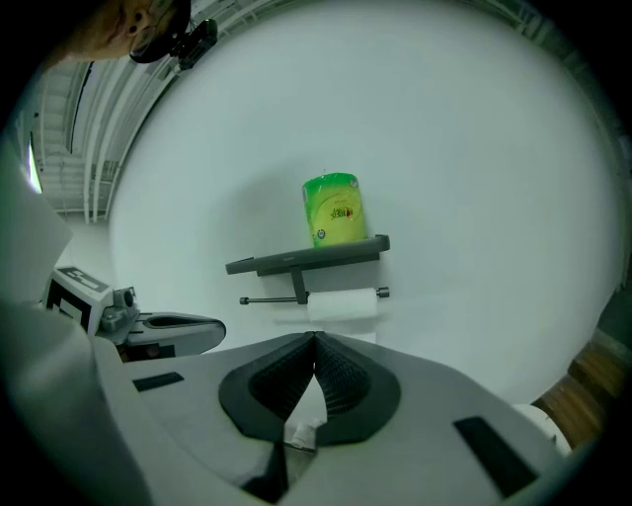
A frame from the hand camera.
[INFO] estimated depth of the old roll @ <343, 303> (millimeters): 215
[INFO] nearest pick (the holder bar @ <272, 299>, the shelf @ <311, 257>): shelf
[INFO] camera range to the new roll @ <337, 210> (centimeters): 20.1
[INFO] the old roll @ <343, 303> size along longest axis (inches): 4.2
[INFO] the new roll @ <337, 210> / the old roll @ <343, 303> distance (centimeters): 13.6
